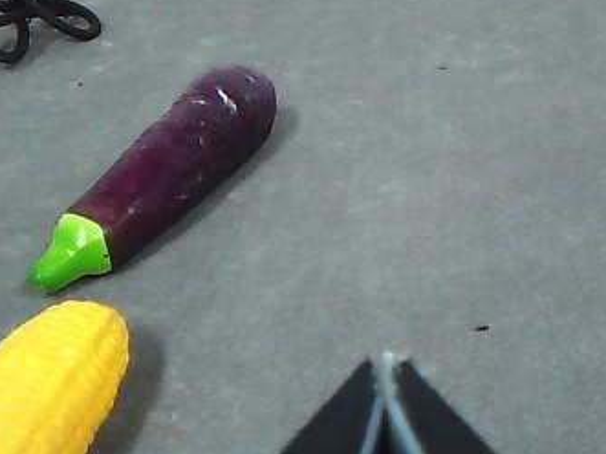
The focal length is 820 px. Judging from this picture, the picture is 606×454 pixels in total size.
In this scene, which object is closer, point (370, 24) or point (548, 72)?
point (548, 72)

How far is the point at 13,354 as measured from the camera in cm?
26.5

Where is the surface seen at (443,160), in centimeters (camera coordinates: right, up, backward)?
(7.1, 3.4, -41.3)

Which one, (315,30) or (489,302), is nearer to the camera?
(489,302)

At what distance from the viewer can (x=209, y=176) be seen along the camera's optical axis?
0.392 metres

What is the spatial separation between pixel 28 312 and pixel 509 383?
19.1 centimetres

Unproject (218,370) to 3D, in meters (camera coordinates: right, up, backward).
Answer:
(-0.030, -0.052, -0.305)

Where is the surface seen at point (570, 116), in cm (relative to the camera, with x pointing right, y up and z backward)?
(14.6, 6.1, -43.9)

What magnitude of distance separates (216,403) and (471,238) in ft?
0.438

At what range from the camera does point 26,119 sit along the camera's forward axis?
490 millimetres

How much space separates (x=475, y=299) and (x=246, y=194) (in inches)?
5.20

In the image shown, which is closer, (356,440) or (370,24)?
(356,440)

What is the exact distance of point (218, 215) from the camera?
1.282ft

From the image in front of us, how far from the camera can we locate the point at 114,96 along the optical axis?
0.507 meters

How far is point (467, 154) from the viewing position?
0.416m

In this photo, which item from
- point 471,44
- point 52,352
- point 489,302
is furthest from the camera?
point 471,44

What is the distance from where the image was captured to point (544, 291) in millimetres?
321

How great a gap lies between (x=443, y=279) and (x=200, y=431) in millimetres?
116

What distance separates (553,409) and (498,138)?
19.0cm

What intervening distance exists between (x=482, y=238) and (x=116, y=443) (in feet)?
0.559

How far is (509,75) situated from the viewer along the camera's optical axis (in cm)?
48.8

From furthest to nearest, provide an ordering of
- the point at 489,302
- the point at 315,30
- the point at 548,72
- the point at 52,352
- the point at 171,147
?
the point at 315,30 → the point at 548,72 → the point at 171,147 → the point at 489,302 → the point at 52,352

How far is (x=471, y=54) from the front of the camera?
519mm
